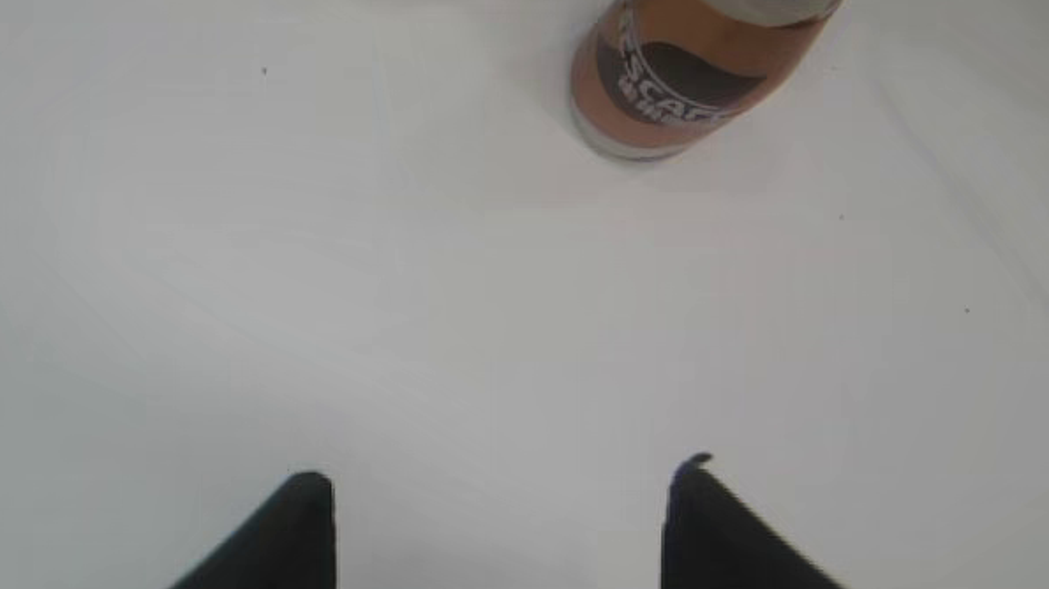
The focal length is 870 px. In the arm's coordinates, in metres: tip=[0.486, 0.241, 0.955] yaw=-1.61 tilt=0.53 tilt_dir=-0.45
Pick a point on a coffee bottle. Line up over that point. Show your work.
Coffee bottle: at (718, 16)
Going straight down, the gripper lands at: (367, 453)
Error right in the image ≈ 0.083 m
Error up in the image ≈ 0.124 m
Image right, in the arm's axes = (cos(yaw), sin(yaw)) = (cos(-1.61), sin(-1.61)) = (-0.039, -0.999)
Image up, in the arm's axes = (-sin(yaw), cos(yaw)) = (0.999, -0.039)
Move = error right · image right + error up · image up = 0.083 · (-0.039, -0.999) + 0.124 · (0.999, -0.039) = (0.121, -0.088) m
Target = tip + move = (0.486, 0.241) + (0.121, -0.088) = (0.607, 0.153) m
Distance to move = √(0.121² + (-0.088)²) = 0.150 m
Lined up to begin with (within 0.02 m)? 0.150 ≥ 0.02, so no
